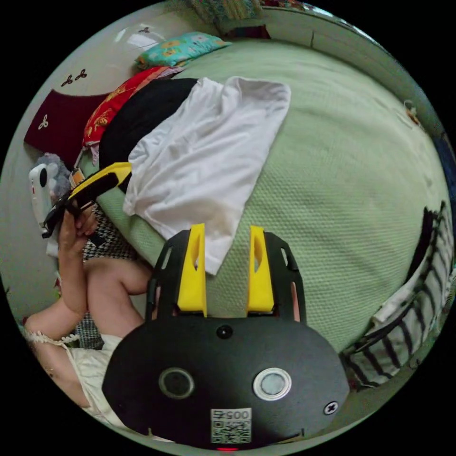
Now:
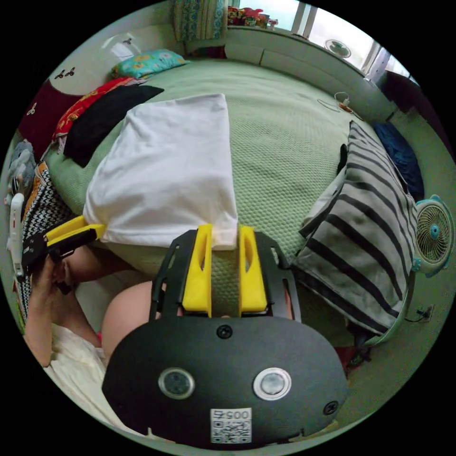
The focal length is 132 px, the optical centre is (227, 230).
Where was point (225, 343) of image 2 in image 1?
on the gripper
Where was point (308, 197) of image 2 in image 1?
[384, 294]
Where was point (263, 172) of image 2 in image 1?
[362, 269]
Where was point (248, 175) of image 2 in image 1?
[350, 273]
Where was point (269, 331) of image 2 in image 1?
on the gripper
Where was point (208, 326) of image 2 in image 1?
on the gripper
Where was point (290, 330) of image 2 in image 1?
on the gripper
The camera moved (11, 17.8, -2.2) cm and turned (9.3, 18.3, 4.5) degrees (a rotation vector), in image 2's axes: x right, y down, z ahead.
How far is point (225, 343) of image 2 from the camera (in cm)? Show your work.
Match in image 1: it moves with the camera, so can't triangulate
Estimated depth ≈ 4.1 cm
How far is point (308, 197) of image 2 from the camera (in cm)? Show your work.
Match in image 1: (384, 294)
Lens distortion: too large to triangulate
Estimated depth ≈ 20.5 cm
